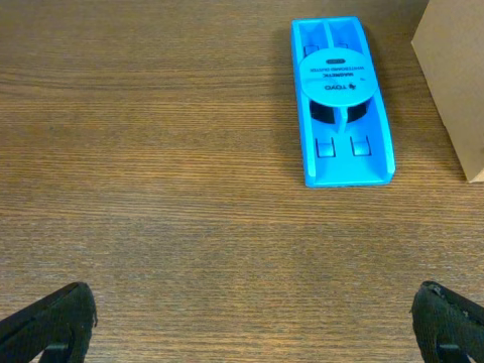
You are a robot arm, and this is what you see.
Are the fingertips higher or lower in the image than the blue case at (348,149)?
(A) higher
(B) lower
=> (B)
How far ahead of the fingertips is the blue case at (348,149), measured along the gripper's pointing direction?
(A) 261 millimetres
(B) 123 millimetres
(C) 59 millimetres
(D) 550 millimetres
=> (B)
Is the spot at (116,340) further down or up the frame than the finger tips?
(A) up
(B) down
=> (B)
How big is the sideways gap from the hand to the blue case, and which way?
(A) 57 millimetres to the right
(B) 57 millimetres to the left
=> (A)
